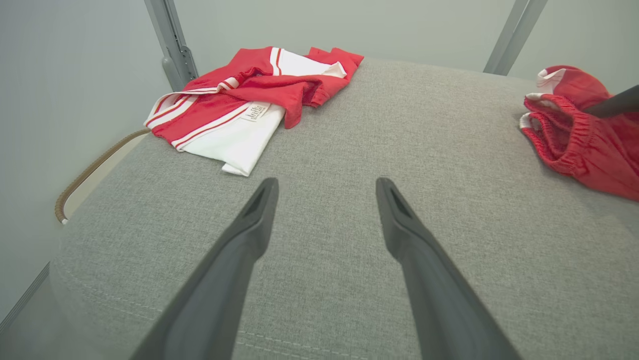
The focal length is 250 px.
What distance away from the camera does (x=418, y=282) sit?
6.6 cm

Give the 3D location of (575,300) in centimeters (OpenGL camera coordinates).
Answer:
(19.4, -9.7, -17.2)

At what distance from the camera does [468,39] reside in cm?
66.8

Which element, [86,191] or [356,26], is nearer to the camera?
[86,191]

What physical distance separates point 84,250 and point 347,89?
13.45 inches

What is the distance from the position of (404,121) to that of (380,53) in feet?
1.764

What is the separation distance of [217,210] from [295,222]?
7.0 cm

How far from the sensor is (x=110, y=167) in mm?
545

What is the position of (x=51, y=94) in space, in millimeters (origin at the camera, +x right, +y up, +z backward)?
(-487, 140, -419)

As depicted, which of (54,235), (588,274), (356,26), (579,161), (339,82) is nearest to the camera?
(588,274)

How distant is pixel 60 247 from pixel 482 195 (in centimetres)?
39.0

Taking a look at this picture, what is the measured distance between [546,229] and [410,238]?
215 mm

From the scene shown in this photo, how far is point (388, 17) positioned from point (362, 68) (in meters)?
0.380

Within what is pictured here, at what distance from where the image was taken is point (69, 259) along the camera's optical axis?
0.200m

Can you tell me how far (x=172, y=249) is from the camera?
0.195m

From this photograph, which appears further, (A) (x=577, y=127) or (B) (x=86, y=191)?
(B) (x=86, y=191)

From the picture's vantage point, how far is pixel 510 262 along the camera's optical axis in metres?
0.188

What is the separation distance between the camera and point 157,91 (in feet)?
2.303

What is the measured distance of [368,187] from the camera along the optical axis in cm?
23.0

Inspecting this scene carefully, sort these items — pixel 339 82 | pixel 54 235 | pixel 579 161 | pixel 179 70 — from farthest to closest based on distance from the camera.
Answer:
pixel 179 70 > pixel 54 235 > pixel 339 82 > pixel 579 161

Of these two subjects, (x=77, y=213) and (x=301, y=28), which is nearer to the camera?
(x=77, y=213)

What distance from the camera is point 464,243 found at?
19.7 cm

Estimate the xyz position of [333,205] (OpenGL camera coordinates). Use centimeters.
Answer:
(1.3, -3.0, -21.8)
